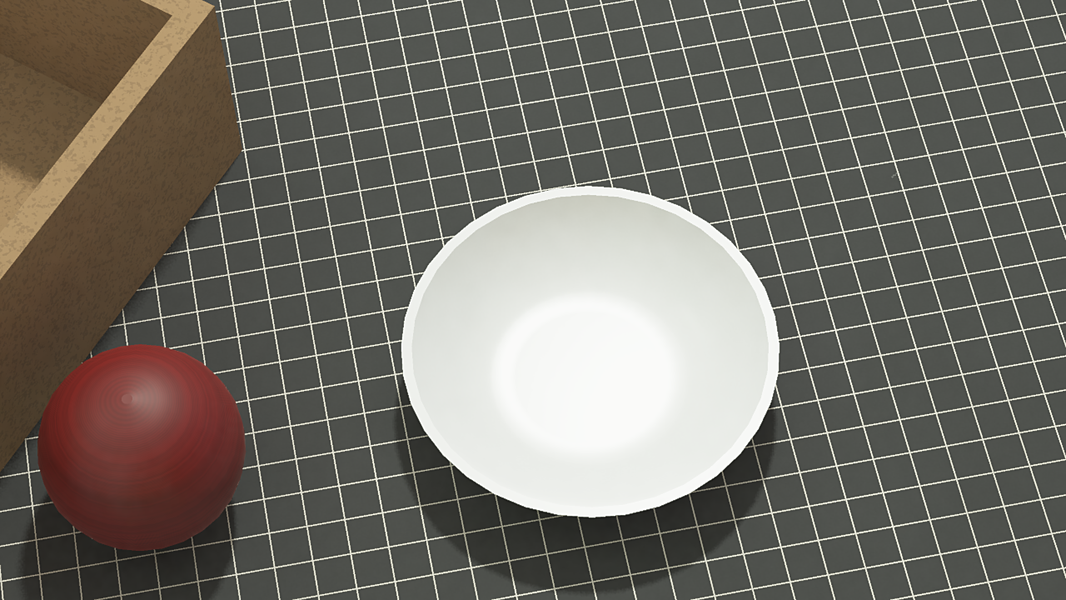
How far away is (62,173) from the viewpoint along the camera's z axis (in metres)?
0.712

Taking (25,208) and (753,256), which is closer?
(25,208)

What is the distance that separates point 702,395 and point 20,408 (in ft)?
0.651

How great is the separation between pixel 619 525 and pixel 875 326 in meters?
0.102

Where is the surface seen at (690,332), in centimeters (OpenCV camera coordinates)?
(4.7, 1.0, 76.5)

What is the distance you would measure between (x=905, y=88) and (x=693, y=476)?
0.165m

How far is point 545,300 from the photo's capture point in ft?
2.533

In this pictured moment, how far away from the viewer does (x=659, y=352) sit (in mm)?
763

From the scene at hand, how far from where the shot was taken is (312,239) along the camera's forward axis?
0.788 m

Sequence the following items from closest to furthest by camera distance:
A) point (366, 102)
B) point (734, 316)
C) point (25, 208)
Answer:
1. point (25, 208)
2. point (734, 316)
3. point (366, 102)

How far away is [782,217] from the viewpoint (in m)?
0.791

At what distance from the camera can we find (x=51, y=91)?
0.813 m

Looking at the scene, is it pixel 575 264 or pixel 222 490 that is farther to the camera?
pixel 575 264

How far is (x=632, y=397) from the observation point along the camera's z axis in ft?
2.478

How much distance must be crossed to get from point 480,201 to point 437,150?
0.92 inches

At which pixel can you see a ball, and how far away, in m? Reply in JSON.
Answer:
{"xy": [141, 447], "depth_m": 0.692}

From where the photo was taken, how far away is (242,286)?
0.780 metres

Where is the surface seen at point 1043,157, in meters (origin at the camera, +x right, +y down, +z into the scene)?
(0.160, -0.044, 0.801)
